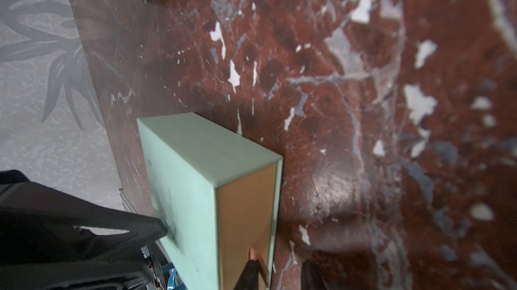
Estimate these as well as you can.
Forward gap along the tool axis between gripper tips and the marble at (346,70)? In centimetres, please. 0.6 cm from the fingertips.
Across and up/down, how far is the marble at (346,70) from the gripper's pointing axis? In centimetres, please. It's 2.1 cm to the right and 8.2 cm up in the gripper's frame.
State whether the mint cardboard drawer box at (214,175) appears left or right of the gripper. Left for the mint cardboard drawer box at (214,175).
